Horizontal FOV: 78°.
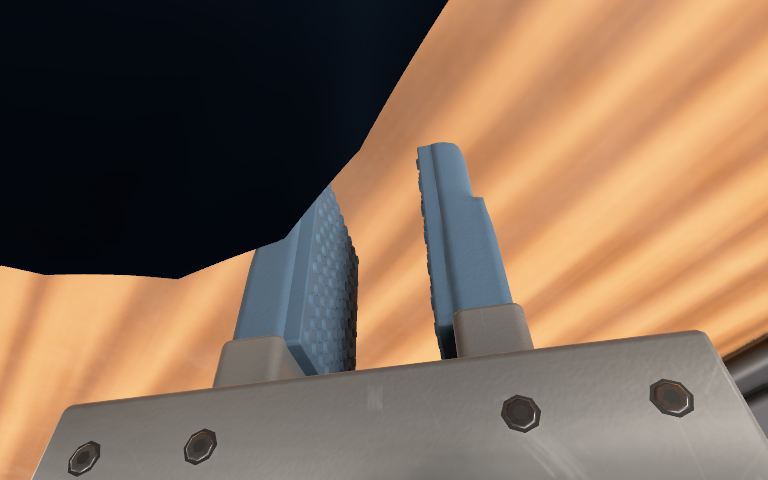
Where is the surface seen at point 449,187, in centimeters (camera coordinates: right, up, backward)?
(1.4, 1.1, -10.2)

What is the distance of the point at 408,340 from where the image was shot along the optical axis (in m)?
0.28

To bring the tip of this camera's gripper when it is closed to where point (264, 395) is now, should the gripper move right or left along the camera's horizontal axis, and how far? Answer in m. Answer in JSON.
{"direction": "left", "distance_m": 0.017}

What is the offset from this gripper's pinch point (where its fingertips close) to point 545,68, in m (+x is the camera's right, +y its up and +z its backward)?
(0.060, 0.056, -0.047)

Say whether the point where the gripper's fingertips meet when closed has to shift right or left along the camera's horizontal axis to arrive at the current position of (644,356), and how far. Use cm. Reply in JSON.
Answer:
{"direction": "right", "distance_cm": 3.3}

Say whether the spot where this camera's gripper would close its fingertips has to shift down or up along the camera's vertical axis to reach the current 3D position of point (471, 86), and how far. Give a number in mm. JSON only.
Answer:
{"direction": "up", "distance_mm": 50}

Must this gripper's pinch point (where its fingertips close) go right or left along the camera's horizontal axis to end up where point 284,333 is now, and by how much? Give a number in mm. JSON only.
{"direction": "left", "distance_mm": 18}

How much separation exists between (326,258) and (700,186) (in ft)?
0.62

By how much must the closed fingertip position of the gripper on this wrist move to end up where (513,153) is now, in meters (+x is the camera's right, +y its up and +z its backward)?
(0.054, 0.028, -0.070)

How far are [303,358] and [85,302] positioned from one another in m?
0.22

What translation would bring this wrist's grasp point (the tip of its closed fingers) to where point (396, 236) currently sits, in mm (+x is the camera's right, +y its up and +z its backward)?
(6, -7, -99)

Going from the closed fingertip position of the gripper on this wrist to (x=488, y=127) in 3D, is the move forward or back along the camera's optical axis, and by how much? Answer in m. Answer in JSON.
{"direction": "forward", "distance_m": 0.062}

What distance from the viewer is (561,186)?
21.3 centimetres

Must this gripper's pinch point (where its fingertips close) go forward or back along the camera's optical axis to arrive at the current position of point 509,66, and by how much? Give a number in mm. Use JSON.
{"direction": "forward", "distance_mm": 46}

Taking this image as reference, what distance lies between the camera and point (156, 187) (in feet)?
0.07

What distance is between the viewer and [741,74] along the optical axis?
0.18 m

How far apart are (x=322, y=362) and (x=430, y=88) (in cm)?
12.5

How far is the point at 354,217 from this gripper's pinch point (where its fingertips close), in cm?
9.2

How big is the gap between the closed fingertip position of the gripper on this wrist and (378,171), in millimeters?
78

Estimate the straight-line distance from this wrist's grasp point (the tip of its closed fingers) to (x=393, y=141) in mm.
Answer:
73
